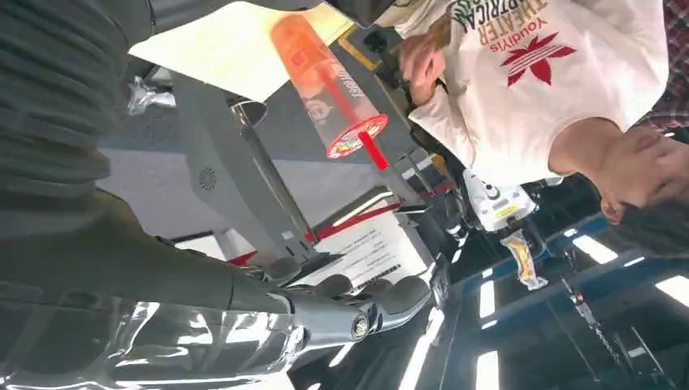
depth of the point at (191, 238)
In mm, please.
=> 3180 mm
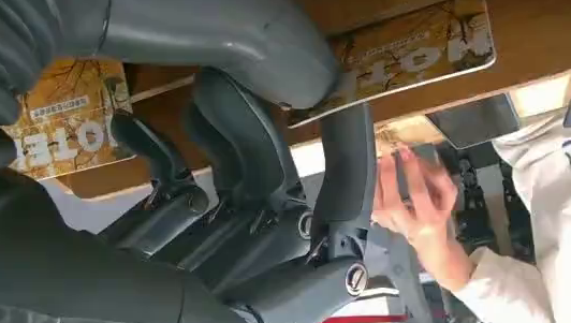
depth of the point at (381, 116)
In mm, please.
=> 157 mm
